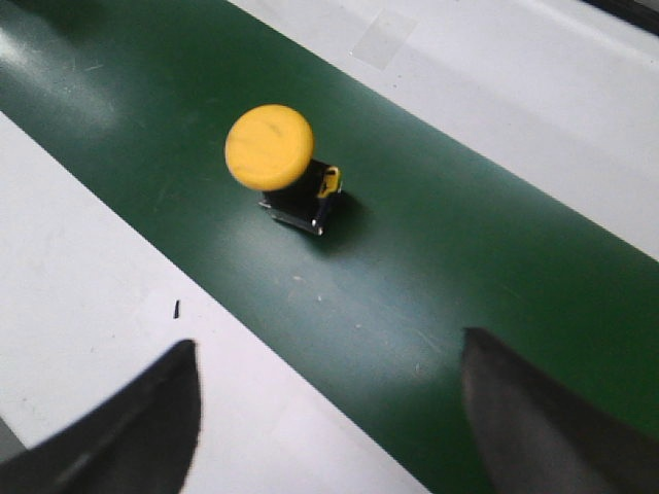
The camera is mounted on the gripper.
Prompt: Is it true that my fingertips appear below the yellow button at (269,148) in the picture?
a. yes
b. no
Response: a

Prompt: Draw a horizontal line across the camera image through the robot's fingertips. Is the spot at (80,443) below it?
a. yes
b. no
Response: a

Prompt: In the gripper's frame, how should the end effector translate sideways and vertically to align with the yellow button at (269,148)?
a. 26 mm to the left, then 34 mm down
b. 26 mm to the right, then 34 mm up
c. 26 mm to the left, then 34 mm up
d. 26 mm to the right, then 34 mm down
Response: c

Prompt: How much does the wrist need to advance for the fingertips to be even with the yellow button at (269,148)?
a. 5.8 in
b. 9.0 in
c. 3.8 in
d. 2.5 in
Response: c

